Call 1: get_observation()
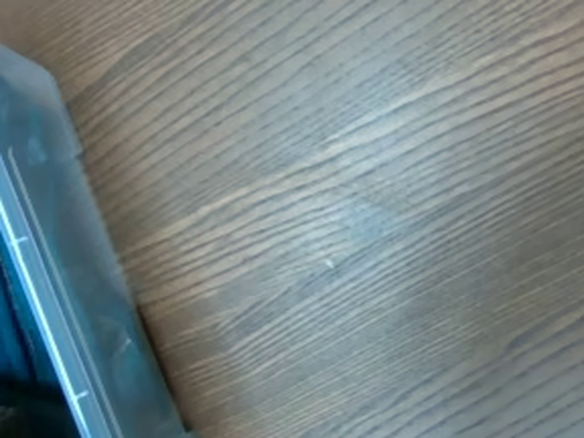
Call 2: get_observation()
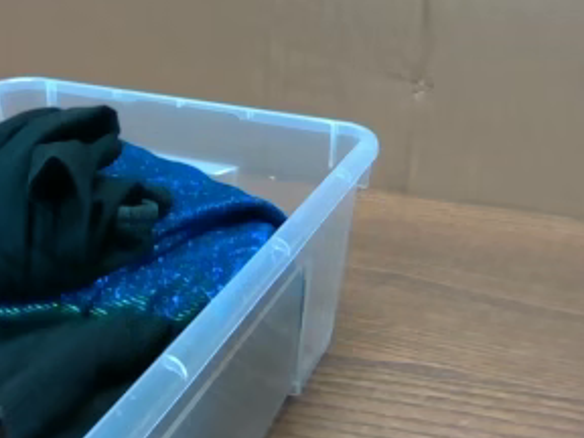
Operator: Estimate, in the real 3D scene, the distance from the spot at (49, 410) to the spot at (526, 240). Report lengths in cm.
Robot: 45.4
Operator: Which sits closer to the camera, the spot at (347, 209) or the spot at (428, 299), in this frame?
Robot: spot at (347, 209)
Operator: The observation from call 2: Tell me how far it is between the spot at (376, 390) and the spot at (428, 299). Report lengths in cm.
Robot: 10.9
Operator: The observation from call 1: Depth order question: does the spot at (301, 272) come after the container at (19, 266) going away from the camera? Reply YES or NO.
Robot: YES
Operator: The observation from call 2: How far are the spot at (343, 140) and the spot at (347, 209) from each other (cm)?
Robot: 5.3
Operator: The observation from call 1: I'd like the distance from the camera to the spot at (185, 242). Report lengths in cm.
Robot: 44.8
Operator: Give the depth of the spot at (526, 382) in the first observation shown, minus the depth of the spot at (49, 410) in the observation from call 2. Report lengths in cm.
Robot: 21.2
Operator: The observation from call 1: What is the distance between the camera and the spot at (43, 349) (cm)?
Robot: 38.8
